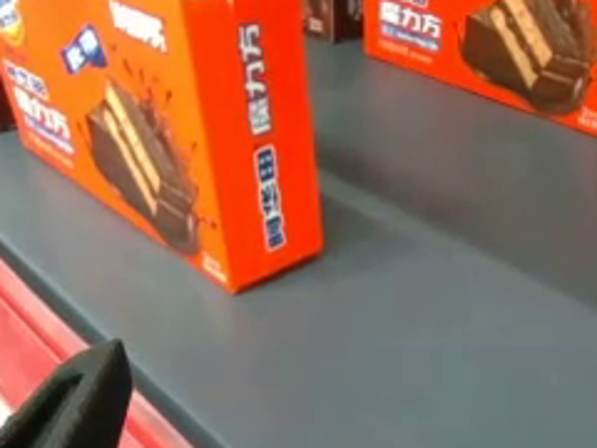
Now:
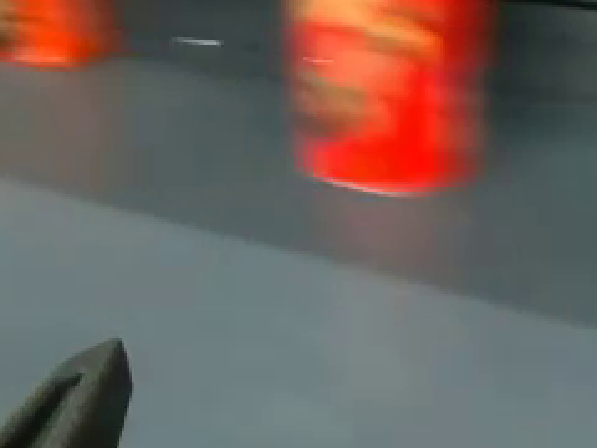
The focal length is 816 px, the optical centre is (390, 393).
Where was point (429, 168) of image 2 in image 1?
out of view
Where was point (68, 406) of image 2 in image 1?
on the gripper
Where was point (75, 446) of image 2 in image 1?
on the gripper
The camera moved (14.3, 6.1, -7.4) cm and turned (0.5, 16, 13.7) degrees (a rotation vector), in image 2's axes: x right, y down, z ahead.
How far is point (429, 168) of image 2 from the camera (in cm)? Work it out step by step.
Same point in image 1: out of view, so can't triangulate
Depth ≈ 33.7 cm
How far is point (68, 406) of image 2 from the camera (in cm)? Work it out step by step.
Same point in image 1: it moves with the camera, so can't triangulate
Depth ≈ 10.5 cm
